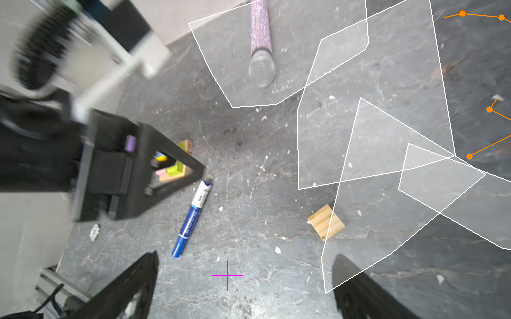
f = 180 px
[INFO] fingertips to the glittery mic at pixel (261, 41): right: 34 mm, up: 123 mm, forward: 327 mm
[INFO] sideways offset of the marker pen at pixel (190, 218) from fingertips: left: 91 mm
